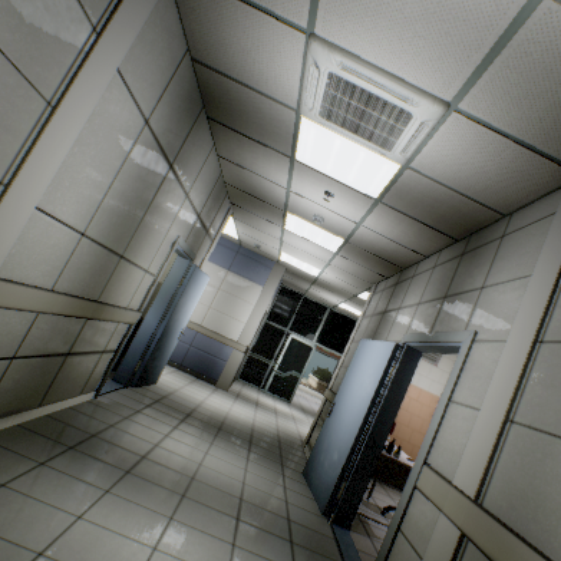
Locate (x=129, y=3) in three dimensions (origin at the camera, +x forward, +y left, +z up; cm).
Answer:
(279, 85, 160)

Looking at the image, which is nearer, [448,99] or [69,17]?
[69,17]

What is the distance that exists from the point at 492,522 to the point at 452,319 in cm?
212

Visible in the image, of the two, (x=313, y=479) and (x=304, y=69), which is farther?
(x=313, y=479)

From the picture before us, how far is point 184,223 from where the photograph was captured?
5.97 meters

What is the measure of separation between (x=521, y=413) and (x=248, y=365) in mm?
12354

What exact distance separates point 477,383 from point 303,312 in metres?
11.6

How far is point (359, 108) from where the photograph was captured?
328cm

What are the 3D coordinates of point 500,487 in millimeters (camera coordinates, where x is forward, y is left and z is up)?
(2276, -1153, -1083)

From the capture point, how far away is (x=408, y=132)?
327 centimetres

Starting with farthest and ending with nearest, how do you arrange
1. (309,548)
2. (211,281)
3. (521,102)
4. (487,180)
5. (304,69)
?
(211,281)
(309,548)
(487,180)
(304,69)
(521,102)

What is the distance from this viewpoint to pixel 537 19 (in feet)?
6.59

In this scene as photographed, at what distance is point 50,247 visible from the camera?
3277mm

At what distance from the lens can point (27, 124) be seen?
2.51 meters

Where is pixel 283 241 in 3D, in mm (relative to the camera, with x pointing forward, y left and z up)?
(8869, -95, 739)

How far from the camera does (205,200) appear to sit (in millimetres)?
6439

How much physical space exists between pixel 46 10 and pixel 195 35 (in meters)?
1.48

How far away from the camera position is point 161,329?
7.09 metres

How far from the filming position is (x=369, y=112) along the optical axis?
10.7ft

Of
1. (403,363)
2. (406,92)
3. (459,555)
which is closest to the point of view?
(459,555)

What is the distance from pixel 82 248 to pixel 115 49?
59.3 inches

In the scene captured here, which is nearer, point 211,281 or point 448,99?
point 448,99

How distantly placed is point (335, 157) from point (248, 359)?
1079 centimetres
